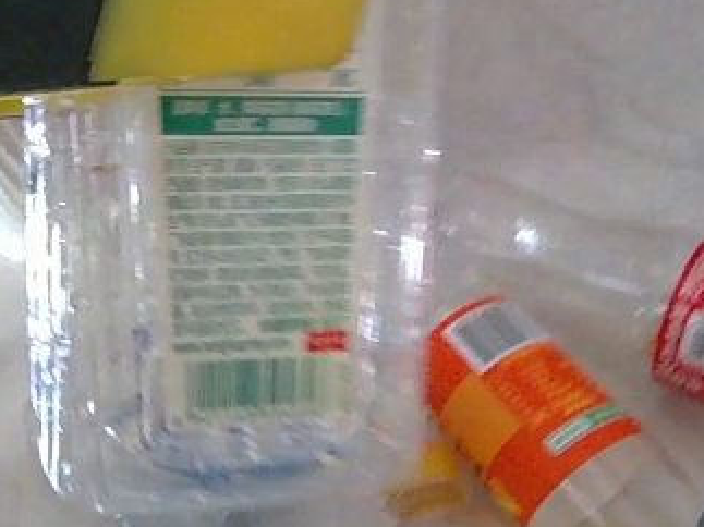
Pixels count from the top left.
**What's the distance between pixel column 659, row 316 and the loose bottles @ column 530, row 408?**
6.7 cm.

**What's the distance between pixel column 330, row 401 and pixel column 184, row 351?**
2.2 cm.

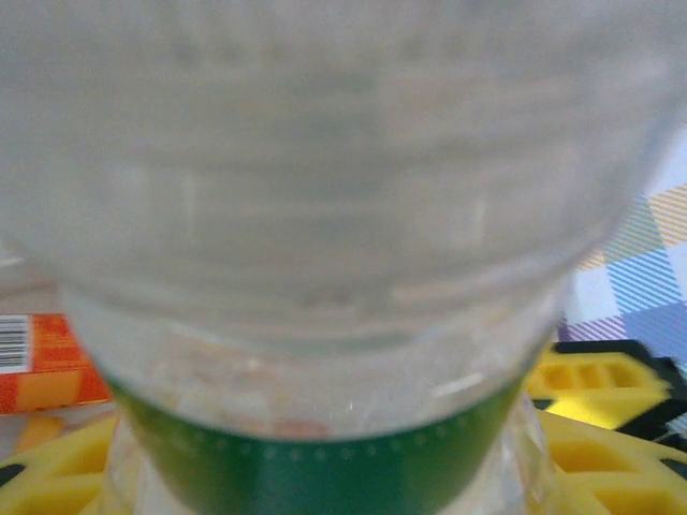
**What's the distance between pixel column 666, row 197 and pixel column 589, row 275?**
16.6 cm.

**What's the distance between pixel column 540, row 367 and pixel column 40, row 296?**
30.1 cm.

